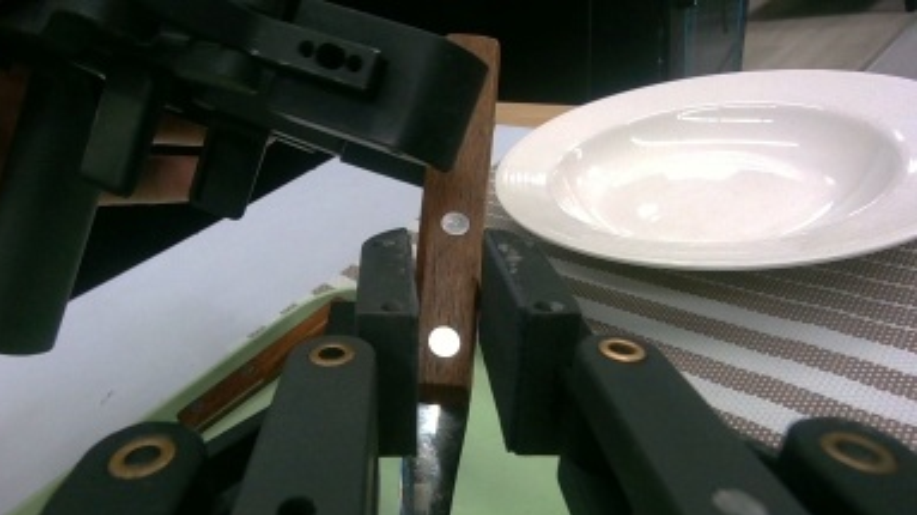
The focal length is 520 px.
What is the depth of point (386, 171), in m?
0.154
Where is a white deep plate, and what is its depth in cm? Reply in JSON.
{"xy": [738, 171], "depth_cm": 28.5}
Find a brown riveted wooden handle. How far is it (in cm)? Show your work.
Pixel: (456, 185)
Opposite edges: (423, 217), (482, 222)
Size in pixels = √((482 − 423)² + (222 − 217)²) = 59 px
Physical size ≈ 1.2 cm
Depth = focal length × physical size ÷ size in pixels = 520 × 1.2 ÷ 59 = 10.6 cm
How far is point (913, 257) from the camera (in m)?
0.216
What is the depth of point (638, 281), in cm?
24.7
